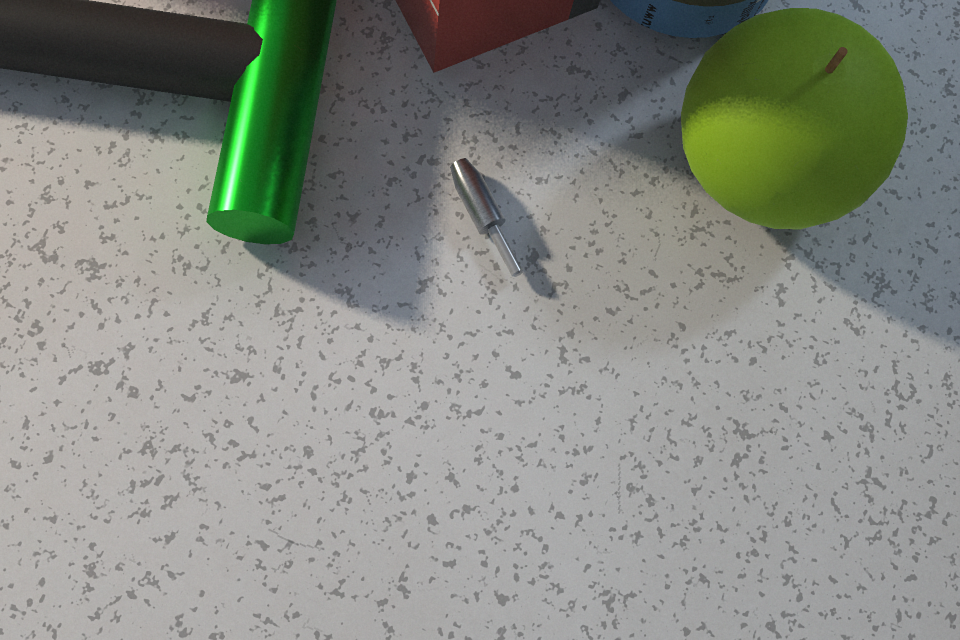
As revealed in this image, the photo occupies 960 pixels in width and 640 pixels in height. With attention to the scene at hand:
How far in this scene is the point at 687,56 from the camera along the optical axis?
1.269 feet

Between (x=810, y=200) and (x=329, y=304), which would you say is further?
(x=329, y=304)

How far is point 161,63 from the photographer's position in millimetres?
346

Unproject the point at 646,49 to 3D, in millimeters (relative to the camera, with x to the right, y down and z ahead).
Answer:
(57, -93, 386)

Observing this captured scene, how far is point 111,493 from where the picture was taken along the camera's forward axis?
328mm

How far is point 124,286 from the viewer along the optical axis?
347 millimetres

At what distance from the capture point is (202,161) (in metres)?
0.361

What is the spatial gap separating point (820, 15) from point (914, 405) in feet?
0.413

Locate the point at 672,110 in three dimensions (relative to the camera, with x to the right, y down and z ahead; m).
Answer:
(0.065, -0.071, 0.380)

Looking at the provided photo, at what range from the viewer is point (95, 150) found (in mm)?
359

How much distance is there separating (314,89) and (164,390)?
0.341ft

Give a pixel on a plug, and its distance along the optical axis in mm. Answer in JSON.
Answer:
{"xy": [483, 209], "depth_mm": 354}

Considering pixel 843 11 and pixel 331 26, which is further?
pixel 843 11

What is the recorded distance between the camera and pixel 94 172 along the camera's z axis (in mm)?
357

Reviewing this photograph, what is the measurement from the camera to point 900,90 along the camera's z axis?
32.8cm

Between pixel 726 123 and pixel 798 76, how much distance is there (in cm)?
2.4

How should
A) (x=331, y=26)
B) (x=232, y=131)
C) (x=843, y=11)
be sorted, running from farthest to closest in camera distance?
(x=843, y=11), (x=331, y=26), (x=232, y=131)

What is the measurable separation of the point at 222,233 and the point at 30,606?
122mm
